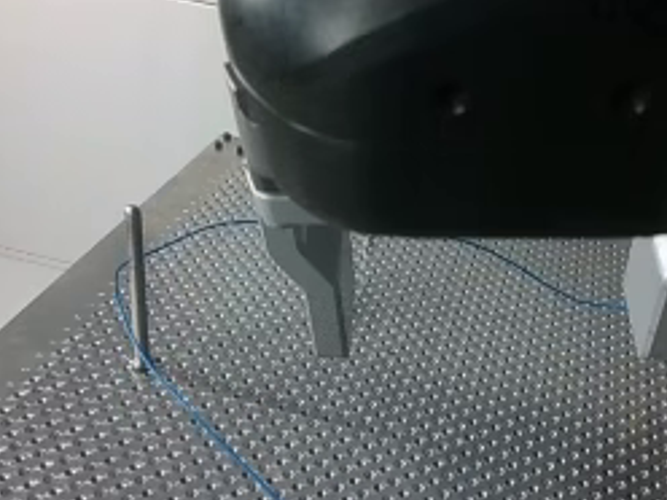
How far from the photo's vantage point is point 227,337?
2.541ft

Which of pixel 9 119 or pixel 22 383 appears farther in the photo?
pixel 9 119

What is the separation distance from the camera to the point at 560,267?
93.4 centimetres

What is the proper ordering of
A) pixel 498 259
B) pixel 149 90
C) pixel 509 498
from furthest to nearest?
pixel 149 90 > pixel 498 259 > pixel 509 498

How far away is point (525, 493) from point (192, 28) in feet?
3.987

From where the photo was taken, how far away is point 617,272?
0.933 meters

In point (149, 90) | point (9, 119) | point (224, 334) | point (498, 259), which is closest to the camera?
point (224, 334)

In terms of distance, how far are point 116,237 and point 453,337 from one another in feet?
1.222

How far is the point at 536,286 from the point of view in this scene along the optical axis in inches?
35.23

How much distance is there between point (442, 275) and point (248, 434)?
0.319 metres

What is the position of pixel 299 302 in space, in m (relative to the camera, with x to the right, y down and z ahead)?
(-0.034, 0.053, 0.832)

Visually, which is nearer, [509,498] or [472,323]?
[509,498]

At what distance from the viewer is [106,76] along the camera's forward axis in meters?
1.718

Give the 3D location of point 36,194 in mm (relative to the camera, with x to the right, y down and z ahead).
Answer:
(-654, -119, 1931)

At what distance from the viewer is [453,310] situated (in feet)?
2.760

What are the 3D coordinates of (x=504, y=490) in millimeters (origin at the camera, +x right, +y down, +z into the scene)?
(136, 193, 634)

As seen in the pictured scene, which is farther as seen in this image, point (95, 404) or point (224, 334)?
point (224, 334)

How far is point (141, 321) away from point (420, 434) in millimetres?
252

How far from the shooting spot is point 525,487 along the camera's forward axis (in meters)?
0.637

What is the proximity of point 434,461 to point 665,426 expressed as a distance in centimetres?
22.8

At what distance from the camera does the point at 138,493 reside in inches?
24.10

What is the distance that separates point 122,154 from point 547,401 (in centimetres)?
129.3

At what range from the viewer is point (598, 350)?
800 millimetres
